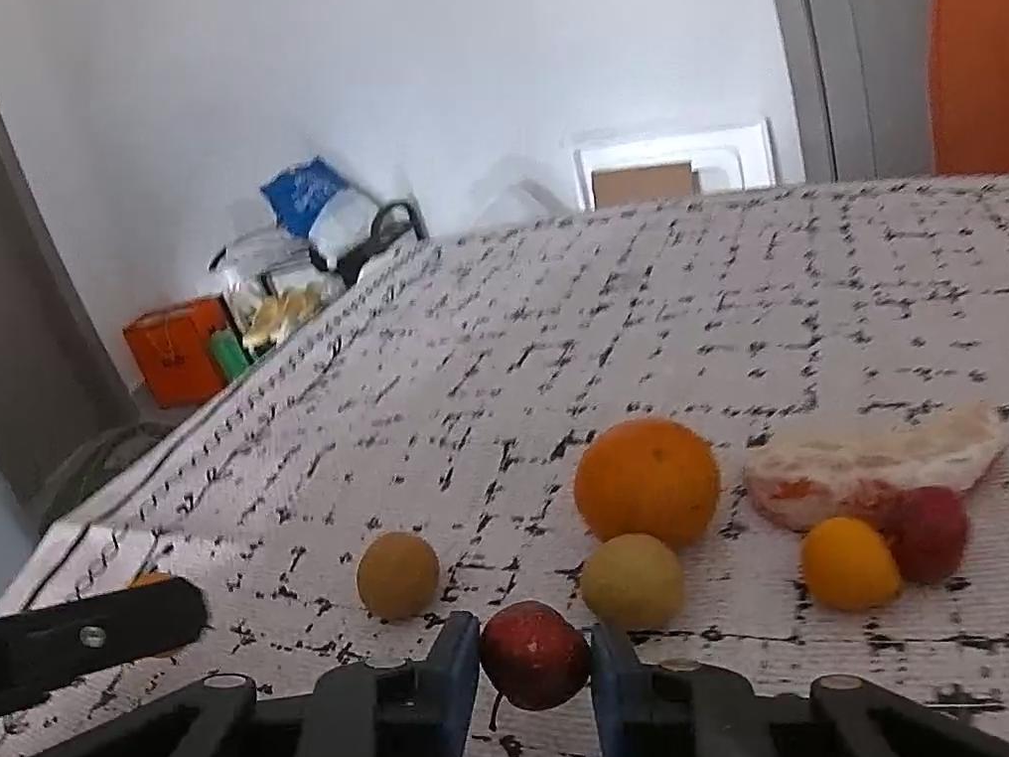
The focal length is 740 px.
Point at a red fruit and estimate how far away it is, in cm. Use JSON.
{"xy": [532, 652], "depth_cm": 12.3}
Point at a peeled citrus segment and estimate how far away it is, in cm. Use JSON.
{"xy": [803, 477], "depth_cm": 20.2}
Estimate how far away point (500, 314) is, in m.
0.393
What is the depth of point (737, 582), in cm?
19.9
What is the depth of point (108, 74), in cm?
186.1
